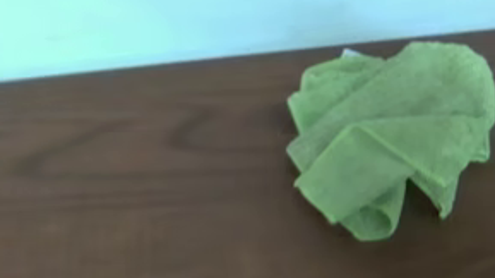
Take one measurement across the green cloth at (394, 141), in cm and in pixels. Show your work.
Actual size ≈ 15.6 cm
Endpoints: (292, 157), (492, 126)
Apparent size = √((492 − 292)² + (157 − 126)²) = 202 px
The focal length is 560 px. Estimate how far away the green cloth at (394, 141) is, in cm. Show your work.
Depth = focal length × actual size ÷ apparent size = 560 × 15.6 ÷ 202 = 43.2 cm
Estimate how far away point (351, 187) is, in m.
0.428
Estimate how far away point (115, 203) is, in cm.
45.6
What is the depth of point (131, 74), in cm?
53.4
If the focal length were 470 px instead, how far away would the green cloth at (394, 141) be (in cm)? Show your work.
Depth = focal length × actual size ÷ apparent size = 470 × 15.6 ÷ 202 = 36.3 cm
